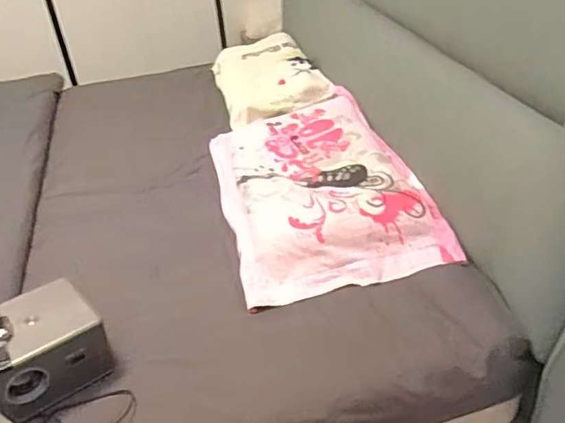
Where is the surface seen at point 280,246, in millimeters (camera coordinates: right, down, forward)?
(-5, 79, 1206)

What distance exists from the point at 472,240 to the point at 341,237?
97.4cm

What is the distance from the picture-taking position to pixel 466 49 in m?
2.068

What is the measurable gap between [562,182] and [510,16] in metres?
0.619

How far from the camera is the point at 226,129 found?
1.818 metres

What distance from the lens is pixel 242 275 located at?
1.179m

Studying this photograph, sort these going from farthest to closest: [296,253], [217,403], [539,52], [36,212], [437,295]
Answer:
1. [539,52]
2. [36,212]
3. [296,253]
4. [437,295]
5. [217,403]

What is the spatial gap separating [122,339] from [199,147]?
79.4 centimetres

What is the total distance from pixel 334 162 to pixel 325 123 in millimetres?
220

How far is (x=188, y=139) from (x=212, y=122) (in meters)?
0.116

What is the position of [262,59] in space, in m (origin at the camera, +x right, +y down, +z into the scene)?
(-0.077, -0.588, 2.100)

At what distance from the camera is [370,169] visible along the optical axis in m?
1.380

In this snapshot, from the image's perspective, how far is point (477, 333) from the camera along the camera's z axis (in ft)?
3.246

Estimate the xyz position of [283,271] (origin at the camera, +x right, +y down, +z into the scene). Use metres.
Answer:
(0.003, 0.129, 1.173)

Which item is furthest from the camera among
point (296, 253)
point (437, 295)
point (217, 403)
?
point (296, 253)

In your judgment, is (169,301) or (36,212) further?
(36,212)

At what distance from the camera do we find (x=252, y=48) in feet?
7.105

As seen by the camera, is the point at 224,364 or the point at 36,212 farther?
the point at 36,212

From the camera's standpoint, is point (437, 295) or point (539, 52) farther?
point (539, 52)

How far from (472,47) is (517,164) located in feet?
1.735

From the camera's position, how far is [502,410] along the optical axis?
106.7 cm

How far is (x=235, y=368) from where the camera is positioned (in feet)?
3.317

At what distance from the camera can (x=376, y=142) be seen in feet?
4.799
